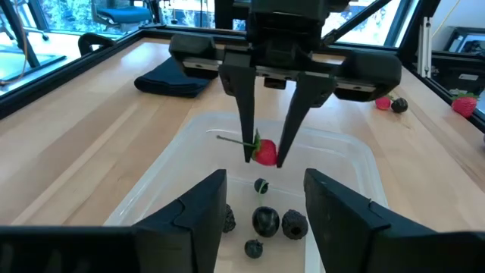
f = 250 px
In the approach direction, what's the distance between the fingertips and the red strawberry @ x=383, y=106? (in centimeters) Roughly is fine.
Around 34 centimeters
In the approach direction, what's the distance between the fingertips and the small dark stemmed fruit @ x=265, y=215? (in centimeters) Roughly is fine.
Around 8 centimeters
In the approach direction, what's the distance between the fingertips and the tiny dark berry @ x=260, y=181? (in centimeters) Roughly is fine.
Around 14 centimeters
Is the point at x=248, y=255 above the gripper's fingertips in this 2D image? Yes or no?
No
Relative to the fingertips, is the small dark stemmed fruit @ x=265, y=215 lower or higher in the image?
Lower
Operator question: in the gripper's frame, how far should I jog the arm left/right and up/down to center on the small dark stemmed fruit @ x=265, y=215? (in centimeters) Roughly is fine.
Right: 1 centimeter, then down: 8 centimeters
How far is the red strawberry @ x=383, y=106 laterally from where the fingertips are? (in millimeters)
Right: 238 millimeters
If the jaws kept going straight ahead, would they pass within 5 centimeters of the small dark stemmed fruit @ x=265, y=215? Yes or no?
No
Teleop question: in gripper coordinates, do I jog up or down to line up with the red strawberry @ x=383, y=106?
Down
